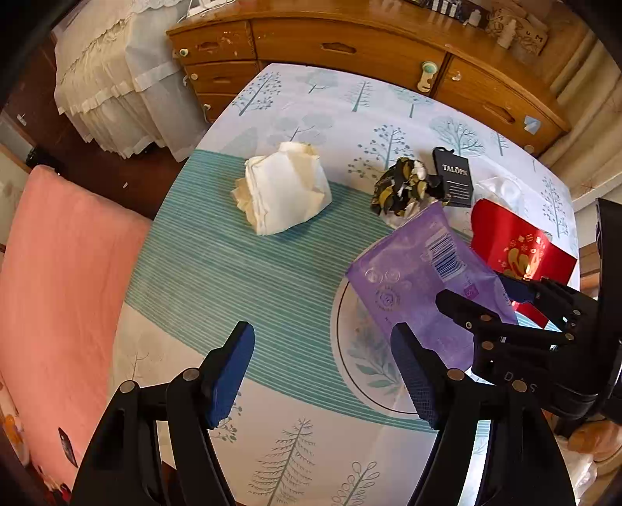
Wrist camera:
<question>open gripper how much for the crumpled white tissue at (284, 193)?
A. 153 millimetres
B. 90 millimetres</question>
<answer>B. 90 millimetres</answer>
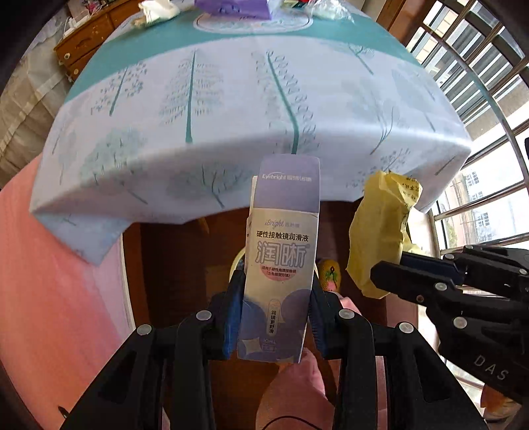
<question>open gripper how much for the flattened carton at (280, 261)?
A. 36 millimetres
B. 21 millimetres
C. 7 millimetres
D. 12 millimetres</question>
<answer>A. 36 millimetres</answer>
